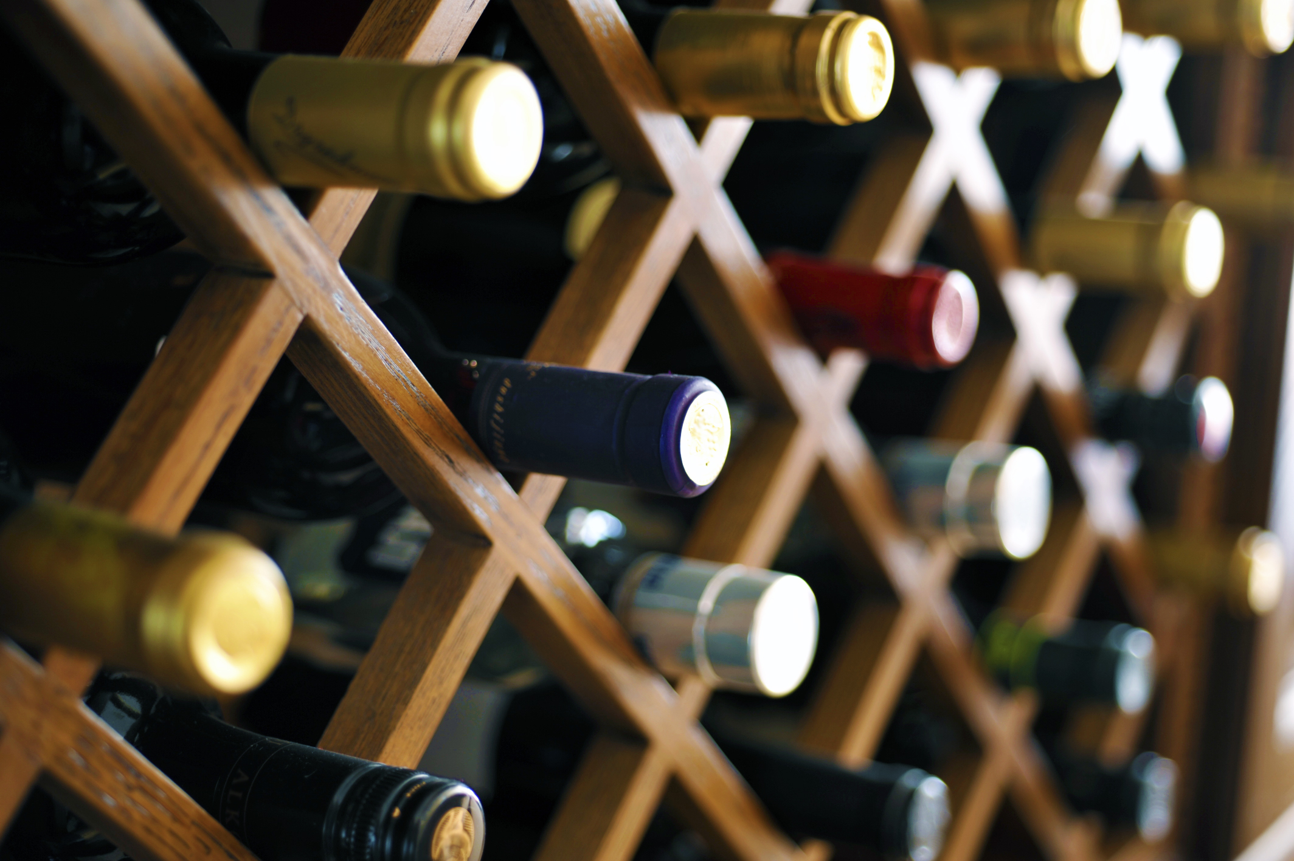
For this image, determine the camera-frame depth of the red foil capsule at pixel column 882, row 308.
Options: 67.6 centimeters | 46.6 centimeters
46.6 centimeters
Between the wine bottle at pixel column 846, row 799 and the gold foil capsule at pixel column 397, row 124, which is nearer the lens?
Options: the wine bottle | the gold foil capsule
the gold foil capsule
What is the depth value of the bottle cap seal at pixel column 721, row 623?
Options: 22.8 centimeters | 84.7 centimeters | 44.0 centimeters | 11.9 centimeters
44.0 centimeters
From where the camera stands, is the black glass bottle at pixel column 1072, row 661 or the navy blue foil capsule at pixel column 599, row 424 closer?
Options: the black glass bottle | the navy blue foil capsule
the navy blue foil capsule
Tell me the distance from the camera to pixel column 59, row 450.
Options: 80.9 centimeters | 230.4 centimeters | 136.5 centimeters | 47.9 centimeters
47.9 centimeters
